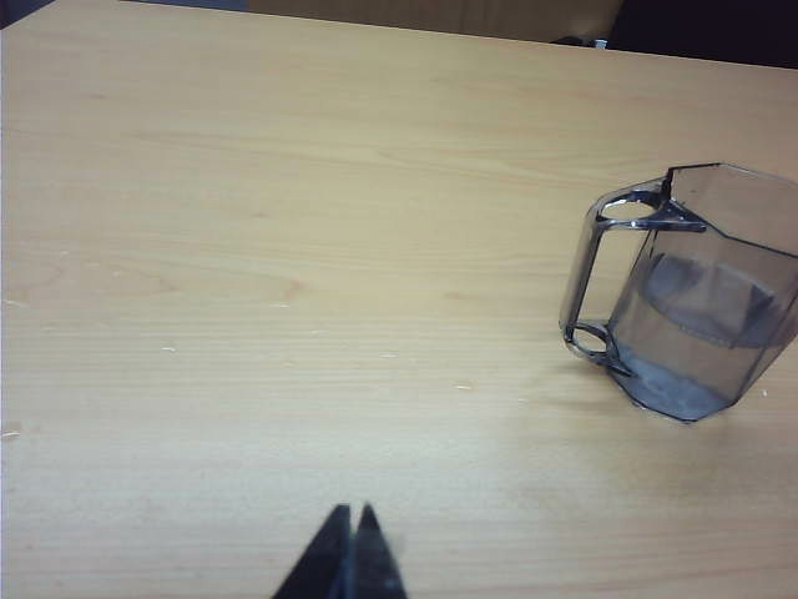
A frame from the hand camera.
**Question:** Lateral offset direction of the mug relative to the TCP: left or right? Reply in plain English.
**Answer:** That's right.

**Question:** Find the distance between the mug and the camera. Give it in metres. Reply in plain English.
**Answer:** That's 0.243m.

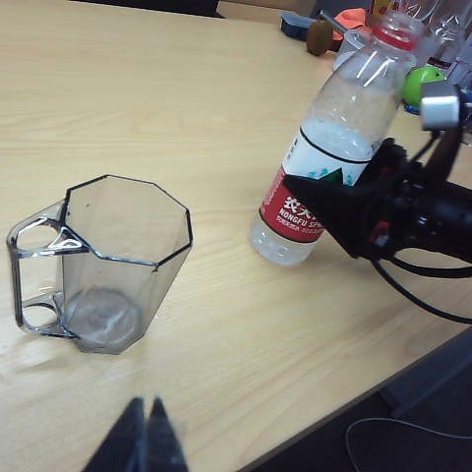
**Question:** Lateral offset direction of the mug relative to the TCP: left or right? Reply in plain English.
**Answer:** That's left.

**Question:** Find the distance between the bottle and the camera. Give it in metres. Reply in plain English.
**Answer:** That's 0.347m.

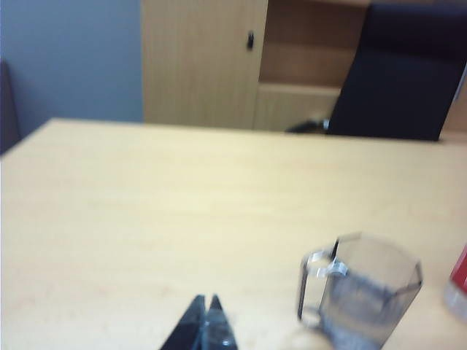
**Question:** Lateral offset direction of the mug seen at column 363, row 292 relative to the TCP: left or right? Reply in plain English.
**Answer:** That's right.

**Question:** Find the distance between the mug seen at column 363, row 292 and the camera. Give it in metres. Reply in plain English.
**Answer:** That's 0.294m.

